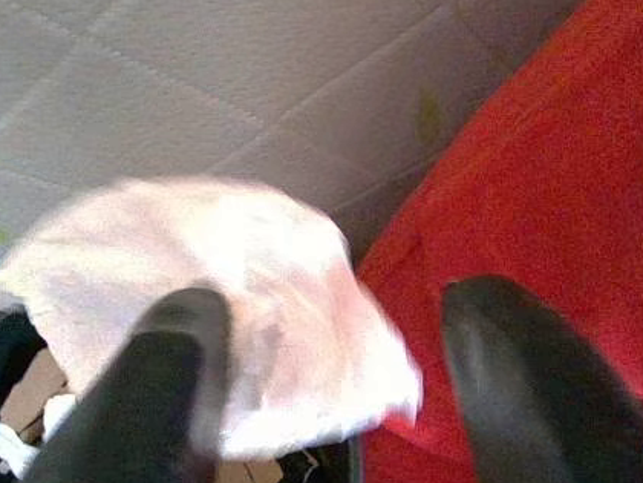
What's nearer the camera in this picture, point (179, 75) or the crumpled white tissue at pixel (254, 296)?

Going with the crumpled white tissue at pixel (254, 296).

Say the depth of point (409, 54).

Its depth is about 289 millimeters.

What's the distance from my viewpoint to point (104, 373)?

It's roughly 71 millimeters from the lens.

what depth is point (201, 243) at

Approximately 129 millimeters.

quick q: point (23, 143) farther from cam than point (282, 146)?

nope

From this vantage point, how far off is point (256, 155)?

Around 340 millimeters.

